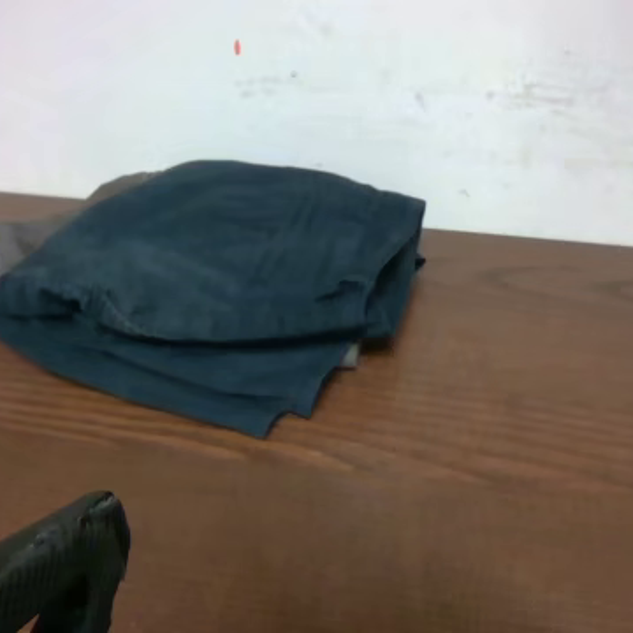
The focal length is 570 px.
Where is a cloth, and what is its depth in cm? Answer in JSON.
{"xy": [194, 301], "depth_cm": 36.1}
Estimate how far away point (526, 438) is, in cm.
34.5
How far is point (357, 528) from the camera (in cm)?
28.3
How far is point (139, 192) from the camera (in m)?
0.444
